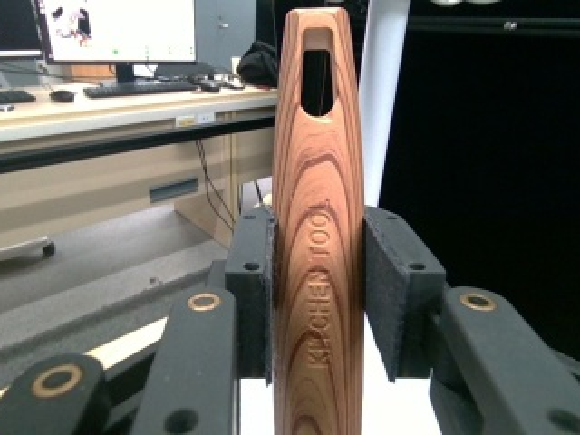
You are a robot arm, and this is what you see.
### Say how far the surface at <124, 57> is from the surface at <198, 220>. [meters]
About 0.812 meters apart.

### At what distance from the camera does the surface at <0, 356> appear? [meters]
1.223 meters, roughly.

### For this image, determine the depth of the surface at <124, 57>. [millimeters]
I'd estimate 1571 millimeters.

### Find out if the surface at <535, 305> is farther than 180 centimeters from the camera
nope

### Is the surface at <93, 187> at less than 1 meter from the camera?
nope

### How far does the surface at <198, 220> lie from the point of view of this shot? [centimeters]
The depth is 198.2 centimeters.

